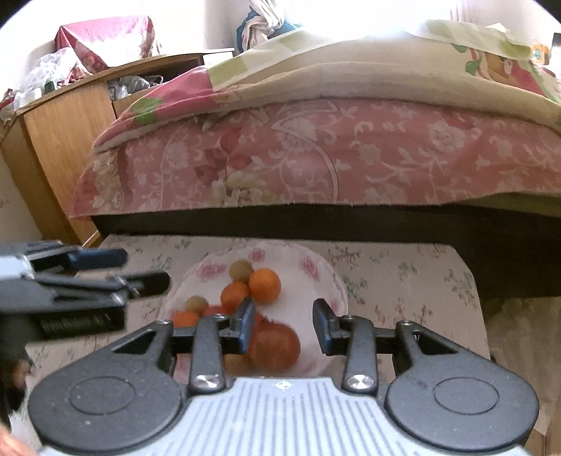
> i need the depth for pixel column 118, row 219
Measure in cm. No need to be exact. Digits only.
41
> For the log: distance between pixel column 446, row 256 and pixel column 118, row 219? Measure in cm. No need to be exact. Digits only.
51
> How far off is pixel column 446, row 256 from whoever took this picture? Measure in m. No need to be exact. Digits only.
0.26
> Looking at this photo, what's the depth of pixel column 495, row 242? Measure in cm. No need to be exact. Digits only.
26
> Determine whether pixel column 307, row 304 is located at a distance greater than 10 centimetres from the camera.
yes
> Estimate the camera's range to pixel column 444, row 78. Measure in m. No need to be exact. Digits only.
0.19
